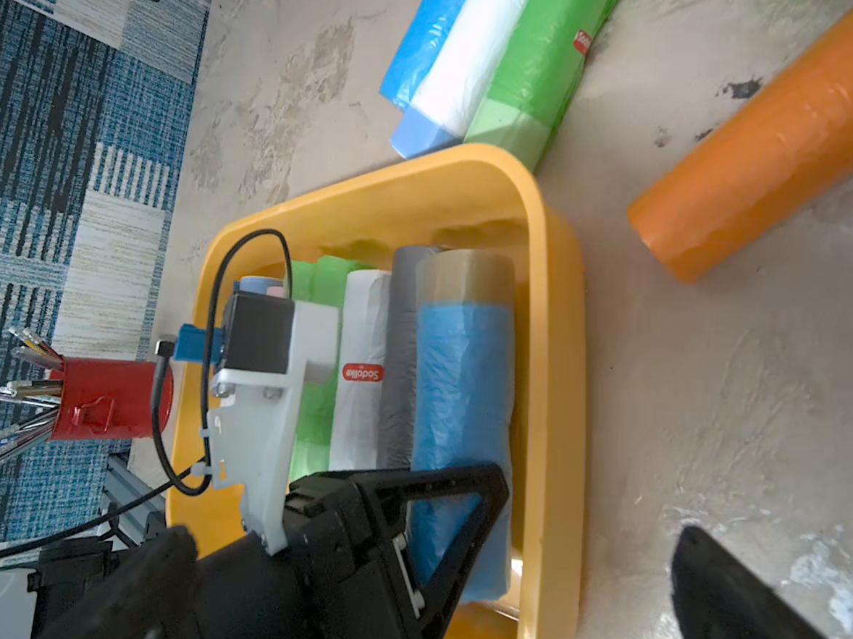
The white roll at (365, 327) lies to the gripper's left.
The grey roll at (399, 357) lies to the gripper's left.
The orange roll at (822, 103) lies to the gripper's right.
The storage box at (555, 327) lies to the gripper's right.
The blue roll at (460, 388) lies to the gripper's right.
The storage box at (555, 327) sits twenty-one centimetres from the camera.
